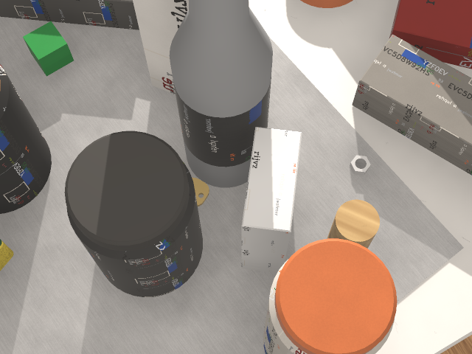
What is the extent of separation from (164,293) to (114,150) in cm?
12.7

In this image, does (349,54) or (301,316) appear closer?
(301,316)

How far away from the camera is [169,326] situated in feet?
1.64

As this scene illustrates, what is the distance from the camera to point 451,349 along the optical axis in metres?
1.34

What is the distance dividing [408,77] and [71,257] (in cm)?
27.5

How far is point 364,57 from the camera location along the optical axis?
0.58 meters

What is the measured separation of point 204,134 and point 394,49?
0.564 feet

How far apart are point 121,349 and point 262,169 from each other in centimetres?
16.3

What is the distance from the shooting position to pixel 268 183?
1.428ft

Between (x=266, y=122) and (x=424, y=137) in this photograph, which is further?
(x=424, y=137)

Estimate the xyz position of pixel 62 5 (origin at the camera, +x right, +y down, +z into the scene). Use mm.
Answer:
(-136, -134, 570)

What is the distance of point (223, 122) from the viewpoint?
0.44 meters

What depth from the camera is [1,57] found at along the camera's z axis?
58.1cm

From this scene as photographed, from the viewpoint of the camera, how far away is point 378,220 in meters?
0.44

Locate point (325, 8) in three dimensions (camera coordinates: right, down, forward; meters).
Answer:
(0.074, -0.139, 0.598)

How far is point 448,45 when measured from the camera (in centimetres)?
55.6

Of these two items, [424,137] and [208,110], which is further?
[424,137]

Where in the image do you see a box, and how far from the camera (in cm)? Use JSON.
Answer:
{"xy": [270, 199], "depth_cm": 43.1}
